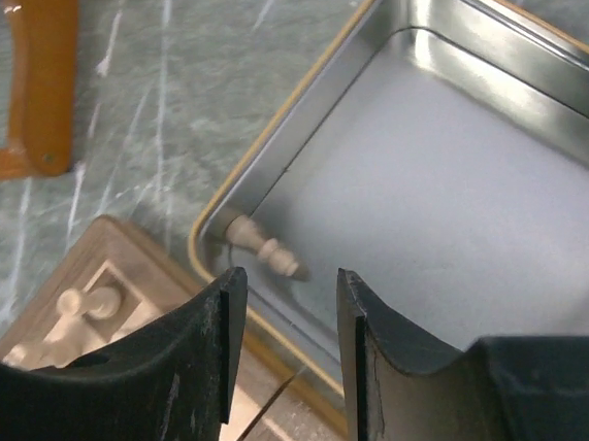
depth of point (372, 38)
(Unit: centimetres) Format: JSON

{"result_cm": 25.0}

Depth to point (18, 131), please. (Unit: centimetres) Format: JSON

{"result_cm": 26.8}

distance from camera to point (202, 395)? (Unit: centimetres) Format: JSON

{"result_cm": 9.2}

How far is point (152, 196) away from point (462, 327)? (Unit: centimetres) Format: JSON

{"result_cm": 19.8}

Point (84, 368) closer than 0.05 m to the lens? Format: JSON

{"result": false}

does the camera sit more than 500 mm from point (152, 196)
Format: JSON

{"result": false}

